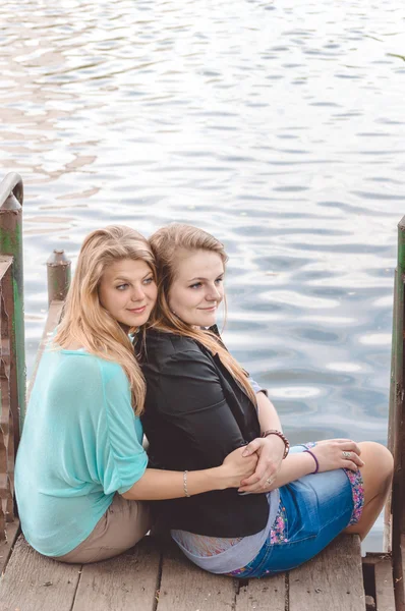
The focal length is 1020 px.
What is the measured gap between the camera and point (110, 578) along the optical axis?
10.5ft

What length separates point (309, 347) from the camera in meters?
6.84

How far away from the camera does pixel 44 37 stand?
60.0ft

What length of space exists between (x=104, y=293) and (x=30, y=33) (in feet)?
55.2

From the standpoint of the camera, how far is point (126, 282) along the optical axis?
3080mm

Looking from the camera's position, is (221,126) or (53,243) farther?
(221,126)

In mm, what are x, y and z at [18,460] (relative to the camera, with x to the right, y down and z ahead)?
(-596, 504, 3320)

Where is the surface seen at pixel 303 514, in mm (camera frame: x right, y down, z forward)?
(317, 656, 3207)

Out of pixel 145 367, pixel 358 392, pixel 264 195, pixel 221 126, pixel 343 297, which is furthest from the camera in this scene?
pixel 221 126

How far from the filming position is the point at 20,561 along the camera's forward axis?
10.8 ft

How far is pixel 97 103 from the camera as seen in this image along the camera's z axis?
14.0 metres

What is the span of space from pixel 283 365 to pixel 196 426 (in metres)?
3.69

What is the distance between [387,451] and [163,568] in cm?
84

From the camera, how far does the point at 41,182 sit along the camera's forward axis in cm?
1072

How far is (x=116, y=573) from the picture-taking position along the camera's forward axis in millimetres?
3225

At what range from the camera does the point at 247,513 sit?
122 inches

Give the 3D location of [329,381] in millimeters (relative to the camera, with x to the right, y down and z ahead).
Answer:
(792, 474, 6395)

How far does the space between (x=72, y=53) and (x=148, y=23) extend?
142 inches

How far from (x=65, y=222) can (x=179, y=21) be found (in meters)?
11.7

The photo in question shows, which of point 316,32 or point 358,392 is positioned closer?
point 358,392

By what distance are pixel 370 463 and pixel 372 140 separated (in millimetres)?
9056

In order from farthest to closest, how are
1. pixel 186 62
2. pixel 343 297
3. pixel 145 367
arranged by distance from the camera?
pixel 186 62 → pixel 343 297 → pixel 145 367

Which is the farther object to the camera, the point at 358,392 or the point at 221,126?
the point at 221,126
